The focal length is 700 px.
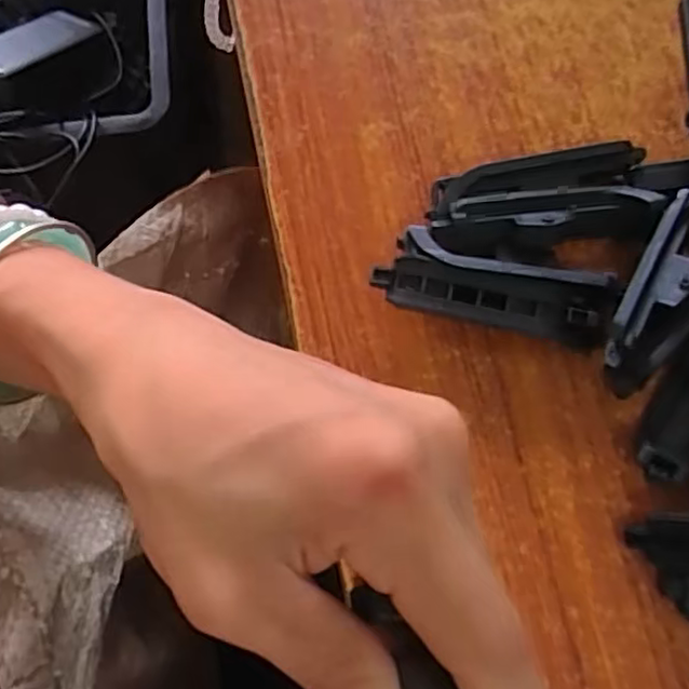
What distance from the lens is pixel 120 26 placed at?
680mm

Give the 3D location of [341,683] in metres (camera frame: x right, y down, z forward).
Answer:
(-0.001, 0.067, 0.140)

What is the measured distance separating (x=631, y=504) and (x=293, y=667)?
0.13m

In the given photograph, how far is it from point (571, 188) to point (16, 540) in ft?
0.74

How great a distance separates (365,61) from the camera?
26.8cm

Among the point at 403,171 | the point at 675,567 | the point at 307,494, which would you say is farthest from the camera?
the point at 403,171

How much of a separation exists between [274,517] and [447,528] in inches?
1.29

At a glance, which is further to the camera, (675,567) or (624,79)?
(624,79)

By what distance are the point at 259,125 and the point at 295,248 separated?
0.05m

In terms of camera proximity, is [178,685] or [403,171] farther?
[178,685]

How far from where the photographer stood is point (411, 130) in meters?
0.26

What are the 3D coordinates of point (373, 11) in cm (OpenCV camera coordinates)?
(1.1, -12.9, 27.3)

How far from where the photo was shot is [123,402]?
0.498 feet

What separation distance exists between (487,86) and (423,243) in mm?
78

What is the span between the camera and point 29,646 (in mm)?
219

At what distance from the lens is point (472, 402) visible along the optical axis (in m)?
0.23

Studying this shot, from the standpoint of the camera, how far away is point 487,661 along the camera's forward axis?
0.13m

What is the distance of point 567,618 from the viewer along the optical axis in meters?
0.22

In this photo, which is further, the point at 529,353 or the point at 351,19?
the point at 351,19

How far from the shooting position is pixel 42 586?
23.4 cm

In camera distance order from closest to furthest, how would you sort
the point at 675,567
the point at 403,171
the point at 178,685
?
1. the point at 675,567
2. the point at 403,171
3. the point at 178,685

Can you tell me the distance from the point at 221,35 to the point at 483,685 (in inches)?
15.41

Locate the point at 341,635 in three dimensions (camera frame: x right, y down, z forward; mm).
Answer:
(-1, 59, 142)
